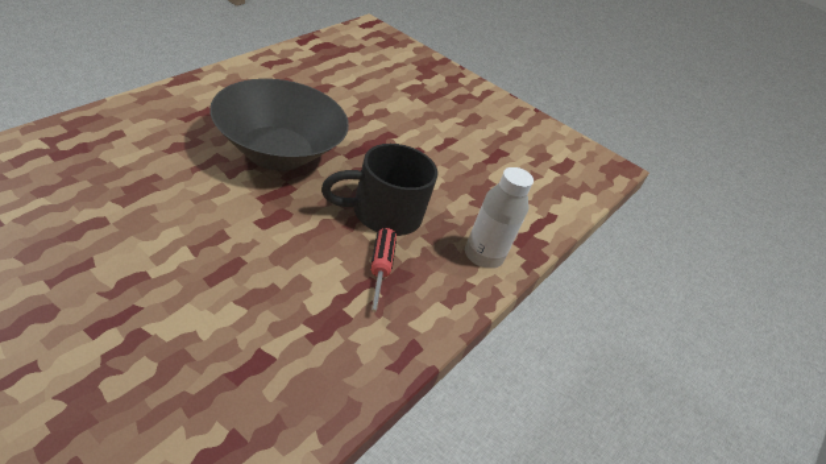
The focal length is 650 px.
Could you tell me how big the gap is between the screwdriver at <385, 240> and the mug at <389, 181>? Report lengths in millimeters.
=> approximately 10 mm
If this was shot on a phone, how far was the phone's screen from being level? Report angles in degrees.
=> approximately 50°
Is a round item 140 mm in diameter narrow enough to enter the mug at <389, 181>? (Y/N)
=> N
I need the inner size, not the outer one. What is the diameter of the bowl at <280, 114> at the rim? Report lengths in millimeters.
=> approximately 151 mm
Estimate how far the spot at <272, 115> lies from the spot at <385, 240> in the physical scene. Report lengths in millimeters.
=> approximately 242 mm
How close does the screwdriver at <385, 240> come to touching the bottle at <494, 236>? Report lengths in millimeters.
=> approximately 78 mm
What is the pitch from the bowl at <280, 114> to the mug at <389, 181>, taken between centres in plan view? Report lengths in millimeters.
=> approximately 155 mm
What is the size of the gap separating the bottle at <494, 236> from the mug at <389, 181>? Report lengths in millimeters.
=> approximately 54 mm
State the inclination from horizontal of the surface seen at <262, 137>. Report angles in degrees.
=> approximately 0°
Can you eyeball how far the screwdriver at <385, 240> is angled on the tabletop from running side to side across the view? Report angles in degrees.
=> approximately 85°
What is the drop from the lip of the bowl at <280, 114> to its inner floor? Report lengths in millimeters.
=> approximately 43 mm
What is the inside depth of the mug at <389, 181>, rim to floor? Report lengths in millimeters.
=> approximately 61 mm
